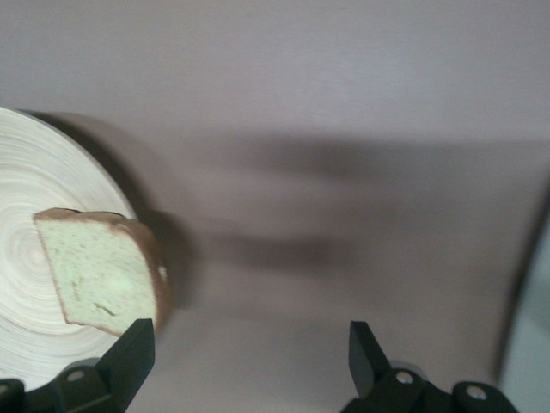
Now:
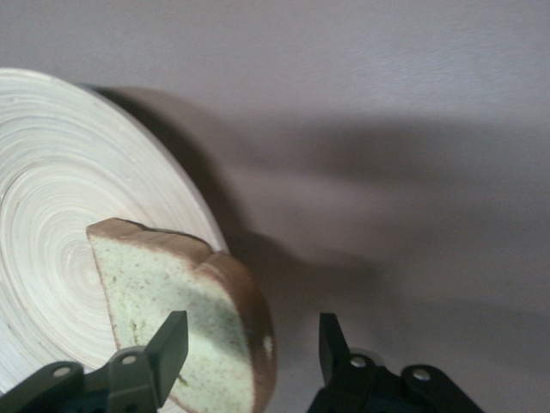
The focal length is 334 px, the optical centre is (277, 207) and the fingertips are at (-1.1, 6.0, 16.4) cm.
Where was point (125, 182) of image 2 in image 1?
[62, 180]
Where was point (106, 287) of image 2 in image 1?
[51, 259]
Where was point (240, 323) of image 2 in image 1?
[143, 257]
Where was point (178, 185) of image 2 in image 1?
[100, 178]
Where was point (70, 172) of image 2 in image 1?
[17, 175]
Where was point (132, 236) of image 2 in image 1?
[69, 216]
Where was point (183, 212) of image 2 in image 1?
[105, 196]
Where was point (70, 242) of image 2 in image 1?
[17, 230]
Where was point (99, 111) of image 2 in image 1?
[39, 130]
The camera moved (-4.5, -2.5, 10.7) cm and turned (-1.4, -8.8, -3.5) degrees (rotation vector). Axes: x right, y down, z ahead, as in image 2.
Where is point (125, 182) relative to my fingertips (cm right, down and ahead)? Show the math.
Same point in image 1: (62, 180)
Lens distortion: small
Without the rotation = (62, 180) rotated by (1.4, 8.8, 3.5) degrees = (130, 164)
Disparity in y = 164 − 182 = -18 px
Pixels from centre = 164 − 207 = -43 px
Depth = (focal length × move down − pixels from centre × move ahead) ÷ disparity = (334 × (-2.5) − (-43) × 10.7) ÷ (-18) = (-835 − (-460.1)) ÷ (-18) = -374.9 ÷ (-18) = 20.8 cm
Right of the camera = (x − centre x) × depth ÷ focal length = (125 − 277) × 20.8 ÷ 334 = -9.5 cm
Down from the camera = (y − centre y) × depth ÷ focal length = (182 − 207) × 20.8 ÷ 334 = -1.6 cm
From the fingertips = (right, down, depth) − fingertips = (-9.5, -1.6, 20.8) − (-1.1, 6.0, 16.4) = (-8.4, -7.6, 4.4) cm
Would the fingertips close on that exact spot? no
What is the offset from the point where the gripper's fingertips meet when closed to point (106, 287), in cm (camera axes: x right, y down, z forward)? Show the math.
Same point in image 1: (51, 259)
Lens distortion: small
Without the rotation = (51, 259) rotated by (1.4, 8.8, 3.5) degrees = (118, 235)
Disparity in y = 235 − 287 = -52 px
Pixels from centre = 235 − 207 = 28 px
Depth = (focal length × move down − pixels from centre × move ahead) ÷ disparity = (334 × (-2.5) − 28 × 10.7) ÷ (-52) = (-835 − 299.6) ÷ (-52) = -1134.6 ÷ (-52) = 21.8 cm
Right of the camera = (x − centre x) × depth ÷ focal length = (106 − 277) × 21.8 ÷ 334 = -11.2 cm
Down from the camera = (y − centre y) × depth ÷ focal length = (287 − 207) × 21.8 ÷ 334 = 5.2 cm
From the fingertips = (right, down, depth) − fingertips = (-11.2, 5.2, 21.8) − (-1.1, 6.0, 16.4) = (-10.1, -0.8, 5.4) cm
Would the fingertips close on that exact spot? no
